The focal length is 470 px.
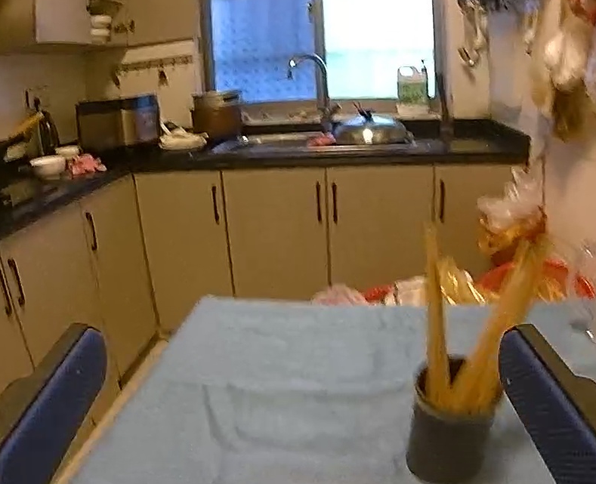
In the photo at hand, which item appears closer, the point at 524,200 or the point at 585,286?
the point at 585,286

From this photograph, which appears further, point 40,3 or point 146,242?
point 146,242

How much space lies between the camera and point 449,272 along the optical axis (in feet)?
3.192

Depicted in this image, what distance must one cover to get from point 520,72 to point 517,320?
4.270ft

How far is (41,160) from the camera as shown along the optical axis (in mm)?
1417

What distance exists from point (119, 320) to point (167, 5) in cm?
143.1

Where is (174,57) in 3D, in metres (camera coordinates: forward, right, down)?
(2.008, -0.589, -0.859)

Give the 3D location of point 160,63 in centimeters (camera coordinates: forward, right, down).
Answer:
(202.2, -65.9, -83.8)

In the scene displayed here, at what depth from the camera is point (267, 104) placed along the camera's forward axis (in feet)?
7.067

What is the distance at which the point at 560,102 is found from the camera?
99.7cm

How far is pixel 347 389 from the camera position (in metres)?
0.524

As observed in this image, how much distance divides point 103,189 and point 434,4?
5.257ft

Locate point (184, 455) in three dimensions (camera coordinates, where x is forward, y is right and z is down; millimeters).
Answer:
(425, -113, 218)

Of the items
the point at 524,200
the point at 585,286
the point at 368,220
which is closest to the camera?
the point at 585,286

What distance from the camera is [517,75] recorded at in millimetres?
1404

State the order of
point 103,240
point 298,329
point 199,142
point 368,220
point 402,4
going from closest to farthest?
1. point 298,329
2. point 103,240
3. point 368,220
4. point 199,142
5. point 402,4

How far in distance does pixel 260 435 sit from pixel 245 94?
1953 millimetres

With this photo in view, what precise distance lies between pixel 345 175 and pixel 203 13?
1134 millimetres

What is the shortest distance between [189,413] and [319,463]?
161mm

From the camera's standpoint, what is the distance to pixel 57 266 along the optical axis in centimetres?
121.4

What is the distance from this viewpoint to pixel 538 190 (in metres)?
1.319

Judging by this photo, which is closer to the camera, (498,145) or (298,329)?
(298,329)

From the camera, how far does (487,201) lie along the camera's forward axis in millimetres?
1342
